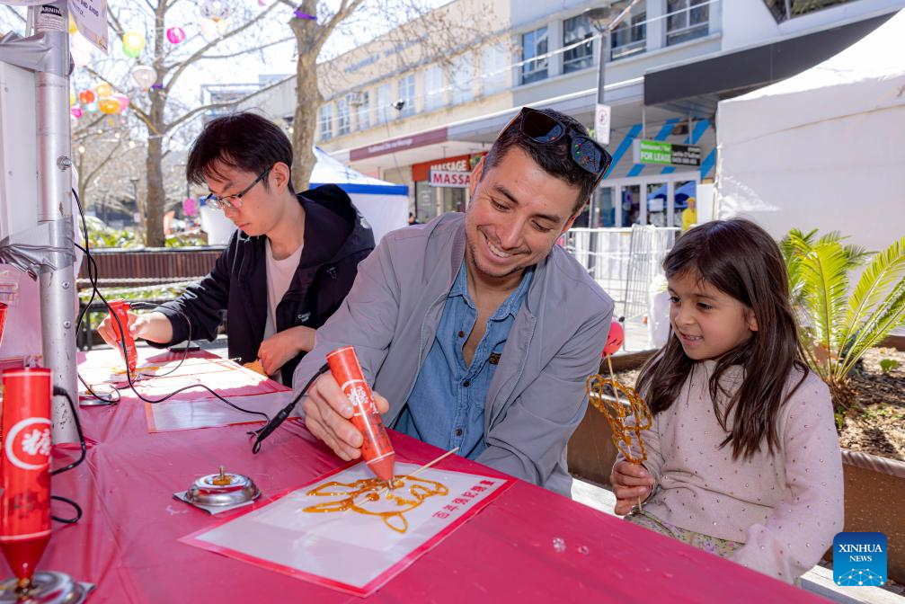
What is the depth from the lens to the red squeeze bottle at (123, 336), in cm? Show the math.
Edges: (117, 299), (129, 372)
Physical size parallel to the image plane ≈ 27.5 cm
Size in pixels = √((129 − 117)² + (372 − 299)²) = 74 px
Focal length ≈ 670 px
Depth = focal length × physical size / size in pixels = 670 × 27.5 / 74 = 249.0 cm
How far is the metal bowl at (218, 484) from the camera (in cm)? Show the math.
Edges: (186, 492), (259, 491)
Physical size parallel to the image plane ≈ 14.0 cm
Size in pixels = √((259 − 186)² + (492 − 491)²) = 73 px
Depth = focal length × physical size / size in pixels = 670 × 14.0 / 73 = 128.5 cm
